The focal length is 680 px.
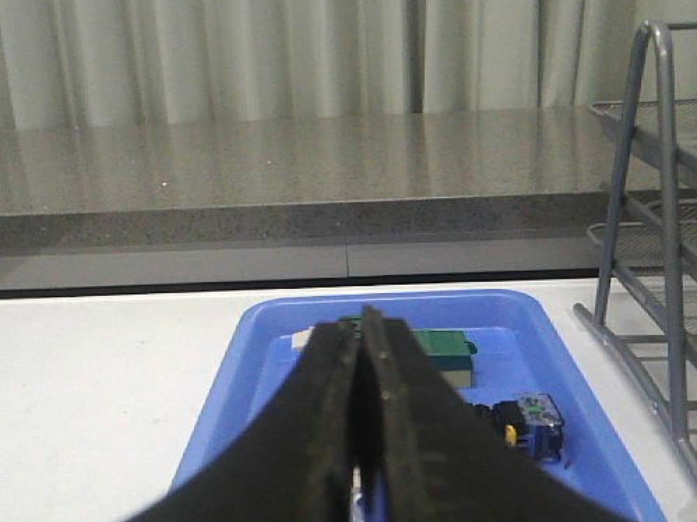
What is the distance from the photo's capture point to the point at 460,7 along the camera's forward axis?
117.3cm

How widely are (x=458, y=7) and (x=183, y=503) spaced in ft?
3.994

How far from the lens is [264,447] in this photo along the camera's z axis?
0.079m

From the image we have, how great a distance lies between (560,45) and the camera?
1.167m

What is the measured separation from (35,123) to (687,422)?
1214 millimetres

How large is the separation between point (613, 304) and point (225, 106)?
2.778ft

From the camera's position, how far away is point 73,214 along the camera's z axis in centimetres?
74.3

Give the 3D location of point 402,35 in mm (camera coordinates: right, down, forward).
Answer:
(95, -394, 1170)

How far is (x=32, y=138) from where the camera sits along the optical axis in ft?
3.964

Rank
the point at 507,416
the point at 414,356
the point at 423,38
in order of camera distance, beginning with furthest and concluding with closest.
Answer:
1. the point at 423,38
2. the point at 507,416
3. the point at 414,356

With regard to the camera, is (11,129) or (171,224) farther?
(11,129)

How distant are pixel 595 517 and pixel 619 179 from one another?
508mm

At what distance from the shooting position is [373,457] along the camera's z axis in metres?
0.103

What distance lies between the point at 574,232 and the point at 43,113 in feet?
3.380

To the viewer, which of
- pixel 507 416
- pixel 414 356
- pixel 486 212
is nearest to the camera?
pixel 414 356

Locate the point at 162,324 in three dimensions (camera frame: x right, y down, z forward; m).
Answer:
(-0.185, 0.062, 0.693)

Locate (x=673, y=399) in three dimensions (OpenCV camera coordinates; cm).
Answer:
(20.7, 8.8, 44.5)

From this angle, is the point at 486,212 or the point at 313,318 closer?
the point at 313,318

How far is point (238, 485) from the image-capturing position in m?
0.071

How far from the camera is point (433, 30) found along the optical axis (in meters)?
1.171

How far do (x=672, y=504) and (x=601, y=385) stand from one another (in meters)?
0.134

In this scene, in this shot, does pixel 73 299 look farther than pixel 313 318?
Yes

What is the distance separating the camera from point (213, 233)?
74.6 cm
